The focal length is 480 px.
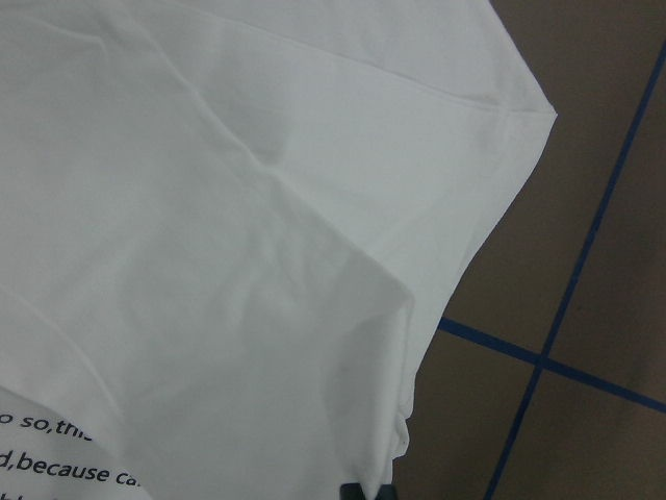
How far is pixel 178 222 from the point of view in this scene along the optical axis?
26.2 centimetres

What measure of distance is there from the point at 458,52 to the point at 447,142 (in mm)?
60

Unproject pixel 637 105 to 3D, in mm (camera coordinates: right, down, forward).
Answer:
(268, -130, 425)

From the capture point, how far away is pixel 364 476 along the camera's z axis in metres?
0.152

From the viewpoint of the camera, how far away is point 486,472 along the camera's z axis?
416 mm

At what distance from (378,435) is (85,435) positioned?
0.183 meters

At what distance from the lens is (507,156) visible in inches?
14.25

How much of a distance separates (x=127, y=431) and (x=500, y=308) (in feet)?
0.925

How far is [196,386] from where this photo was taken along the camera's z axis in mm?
256

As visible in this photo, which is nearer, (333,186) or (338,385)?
(338,385)

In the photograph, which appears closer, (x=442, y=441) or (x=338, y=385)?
(x=338, y=385)

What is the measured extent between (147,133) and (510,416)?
36.2 cm

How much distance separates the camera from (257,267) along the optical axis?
280mm

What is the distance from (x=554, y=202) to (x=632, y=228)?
113 mm

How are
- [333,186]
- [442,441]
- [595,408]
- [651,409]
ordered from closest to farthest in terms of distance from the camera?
[333,186] < [442,441] < [595,408] < [651,409]

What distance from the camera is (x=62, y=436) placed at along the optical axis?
254 millimetres

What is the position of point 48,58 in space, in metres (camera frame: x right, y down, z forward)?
(-0.133, -0.090, 0.224)

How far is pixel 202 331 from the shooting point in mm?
266

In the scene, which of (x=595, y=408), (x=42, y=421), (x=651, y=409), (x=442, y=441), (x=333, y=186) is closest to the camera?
(x=42, y=421)

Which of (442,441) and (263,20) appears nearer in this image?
(263,20)

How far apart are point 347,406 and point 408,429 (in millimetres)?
217

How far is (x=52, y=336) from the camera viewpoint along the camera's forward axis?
0.804 feet

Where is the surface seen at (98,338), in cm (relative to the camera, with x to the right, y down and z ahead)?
(-12.4, 4.5, 25.5)
